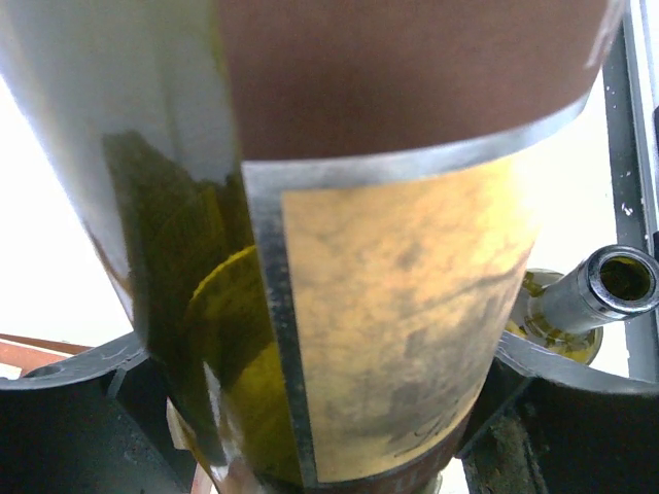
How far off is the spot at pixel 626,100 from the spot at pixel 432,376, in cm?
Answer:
61.4
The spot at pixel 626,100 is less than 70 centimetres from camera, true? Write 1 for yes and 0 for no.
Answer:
1
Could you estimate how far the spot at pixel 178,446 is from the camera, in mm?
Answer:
104
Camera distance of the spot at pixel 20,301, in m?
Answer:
0.502
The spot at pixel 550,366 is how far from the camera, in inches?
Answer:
3.2
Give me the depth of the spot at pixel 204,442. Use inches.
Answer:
3.4
